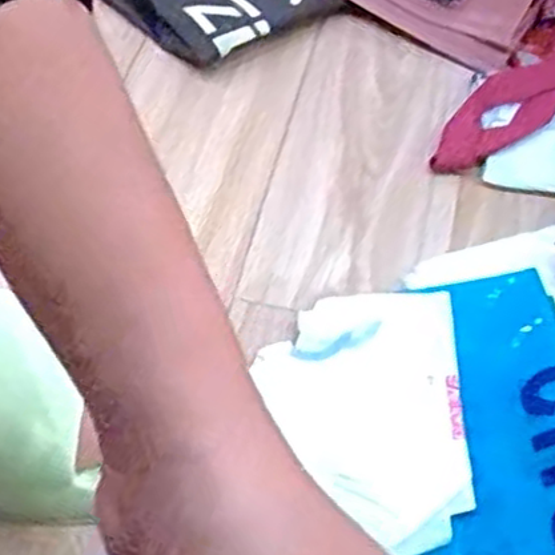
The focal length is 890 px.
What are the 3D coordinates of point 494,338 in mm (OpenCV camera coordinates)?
(117, 33, 477)

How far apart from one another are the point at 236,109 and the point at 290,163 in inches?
2.22

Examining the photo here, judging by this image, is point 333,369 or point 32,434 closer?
point 32,434

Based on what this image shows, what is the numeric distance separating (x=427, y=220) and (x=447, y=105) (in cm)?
10.7

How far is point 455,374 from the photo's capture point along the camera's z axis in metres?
0.473

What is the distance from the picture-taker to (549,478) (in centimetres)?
42.4

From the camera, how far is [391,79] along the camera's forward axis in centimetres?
64.5

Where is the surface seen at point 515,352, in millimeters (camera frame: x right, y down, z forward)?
(126, 39, 468)

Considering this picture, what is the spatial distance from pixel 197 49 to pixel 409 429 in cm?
32.5

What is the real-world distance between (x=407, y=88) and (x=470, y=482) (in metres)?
0.314

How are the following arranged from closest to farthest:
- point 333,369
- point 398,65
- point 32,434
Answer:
1. point 32,434
2. point 333,369
3. point 398,65

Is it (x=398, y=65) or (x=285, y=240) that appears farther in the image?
(x=398, y=65)

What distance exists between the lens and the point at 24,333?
445 millimetres

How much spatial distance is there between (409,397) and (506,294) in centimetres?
8.2

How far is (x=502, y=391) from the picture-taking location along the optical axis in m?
0.460

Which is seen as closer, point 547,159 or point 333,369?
point 333,369

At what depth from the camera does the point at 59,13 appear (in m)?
0.244

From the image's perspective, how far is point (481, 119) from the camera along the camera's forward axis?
61.6 cm

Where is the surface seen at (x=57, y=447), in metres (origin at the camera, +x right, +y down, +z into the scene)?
(-0.099, 0.077, 0.414)

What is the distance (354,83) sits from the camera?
63.7cm

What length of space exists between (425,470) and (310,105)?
290mm

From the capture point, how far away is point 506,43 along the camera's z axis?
2.134ft

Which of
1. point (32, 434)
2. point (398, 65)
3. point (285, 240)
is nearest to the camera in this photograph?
point (32, 434)
